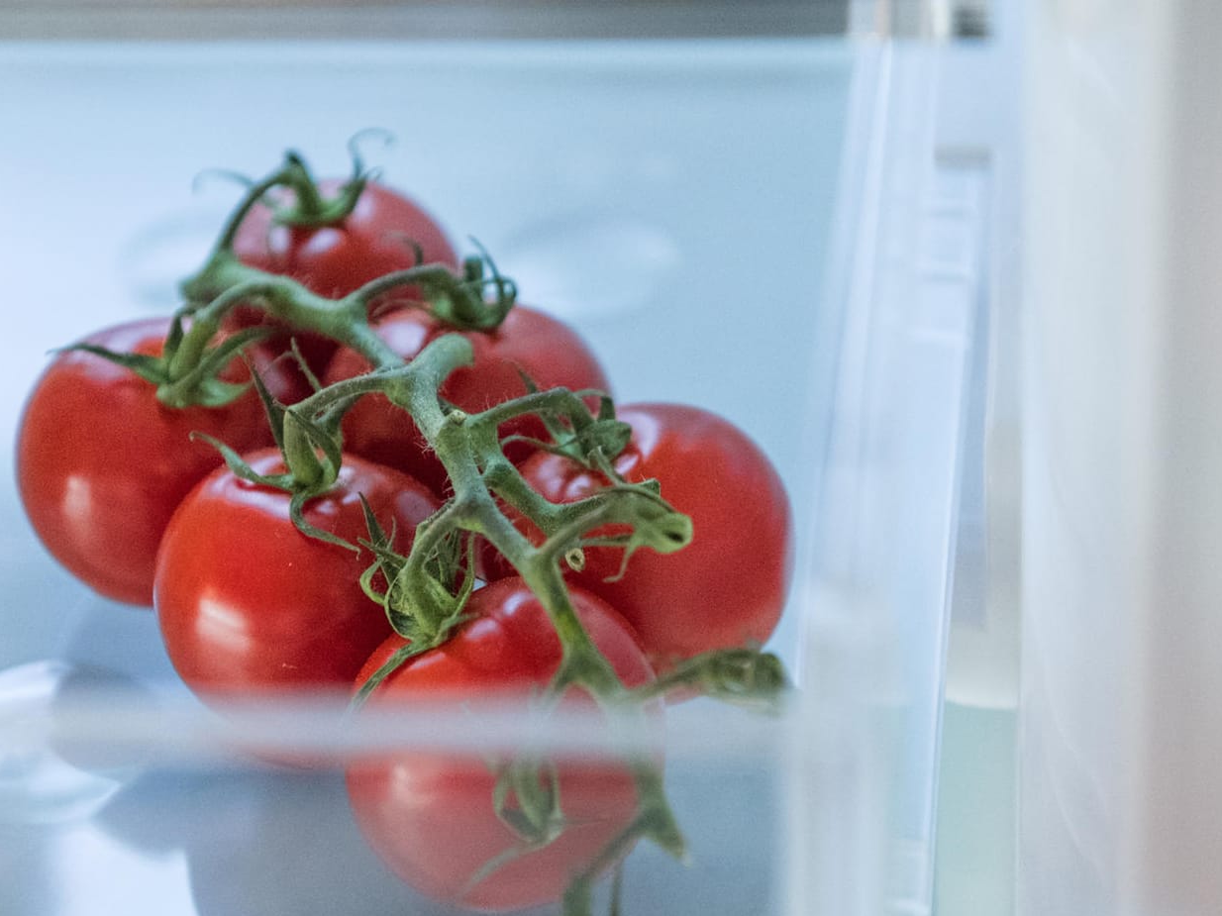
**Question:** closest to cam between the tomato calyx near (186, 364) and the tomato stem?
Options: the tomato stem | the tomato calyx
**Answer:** the tomato stem

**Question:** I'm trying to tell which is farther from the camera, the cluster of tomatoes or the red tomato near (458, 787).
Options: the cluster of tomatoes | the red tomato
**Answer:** the cluster of tomatoes

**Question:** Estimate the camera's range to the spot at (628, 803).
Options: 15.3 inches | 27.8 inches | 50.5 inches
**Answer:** 15.3 inches

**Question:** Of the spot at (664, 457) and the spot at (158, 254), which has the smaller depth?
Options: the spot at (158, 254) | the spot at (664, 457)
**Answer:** the spot at (664, 457)

